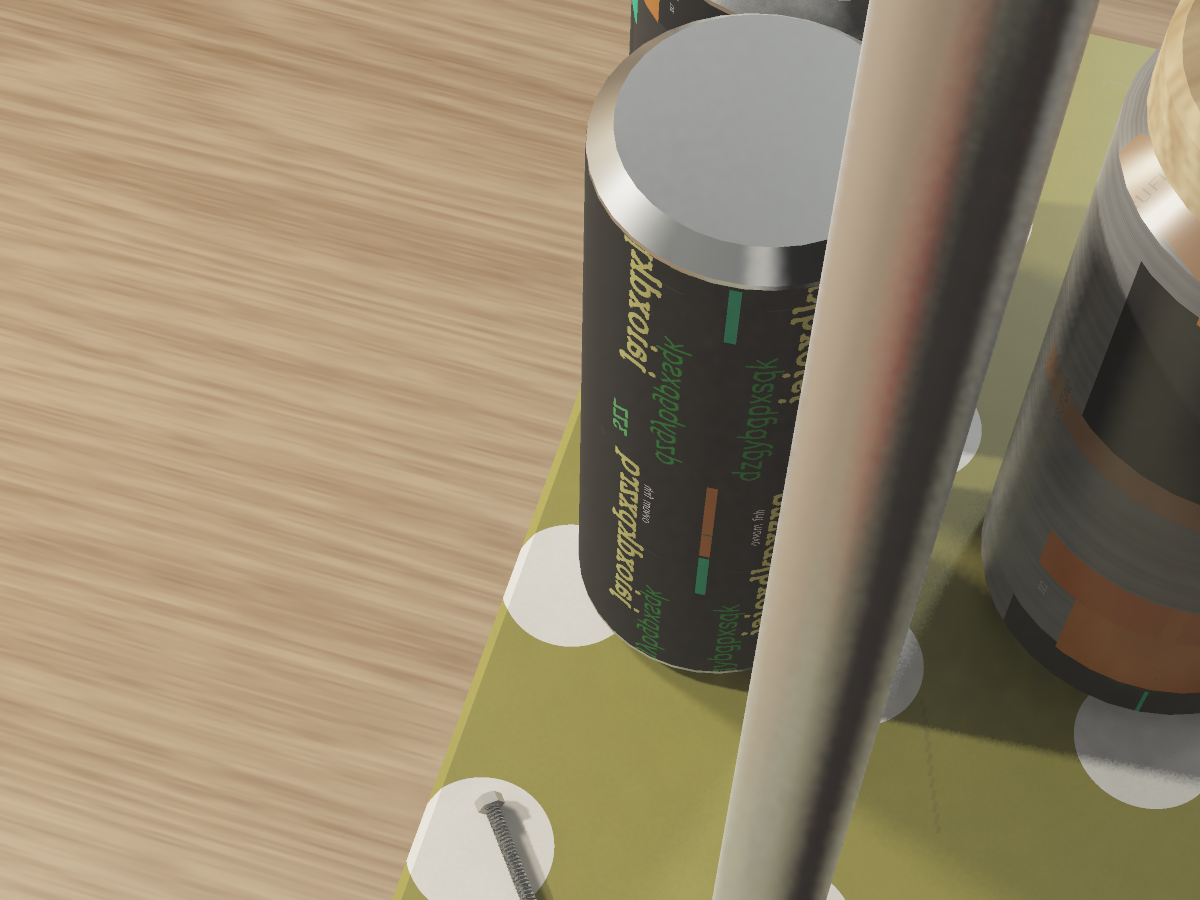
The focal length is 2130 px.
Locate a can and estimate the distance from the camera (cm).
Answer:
[701,320], 31.6 cm

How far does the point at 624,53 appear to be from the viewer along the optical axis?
135.5cm

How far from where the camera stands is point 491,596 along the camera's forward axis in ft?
3.764

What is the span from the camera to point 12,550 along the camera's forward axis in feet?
3.797

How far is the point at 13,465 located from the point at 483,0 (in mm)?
434

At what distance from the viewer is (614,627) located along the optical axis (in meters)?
0.415

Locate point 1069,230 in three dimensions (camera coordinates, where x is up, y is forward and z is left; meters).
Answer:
(0.049, 0.477, -0.105)

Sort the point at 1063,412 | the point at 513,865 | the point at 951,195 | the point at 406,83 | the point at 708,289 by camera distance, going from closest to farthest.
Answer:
1. the point at 951,195
2. the point at 708,289
3. the point at 1063,412
4. the point at 513,865
5. the point at 406,83

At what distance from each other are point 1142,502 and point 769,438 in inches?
2.57

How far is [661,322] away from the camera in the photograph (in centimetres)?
32.1

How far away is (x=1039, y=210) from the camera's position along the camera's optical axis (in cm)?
48.0

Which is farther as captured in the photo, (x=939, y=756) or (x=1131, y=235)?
(x=939, y=756)

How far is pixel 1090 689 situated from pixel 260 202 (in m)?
0.948

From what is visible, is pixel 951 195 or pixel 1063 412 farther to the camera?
pixel 1063 412

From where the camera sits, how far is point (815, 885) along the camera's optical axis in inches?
12.31

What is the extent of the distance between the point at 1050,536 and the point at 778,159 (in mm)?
107

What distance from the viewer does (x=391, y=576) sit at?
115.3cm

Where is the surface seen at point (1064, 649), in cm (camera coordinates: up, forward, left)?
(-3.8, 40.3, -8.8)
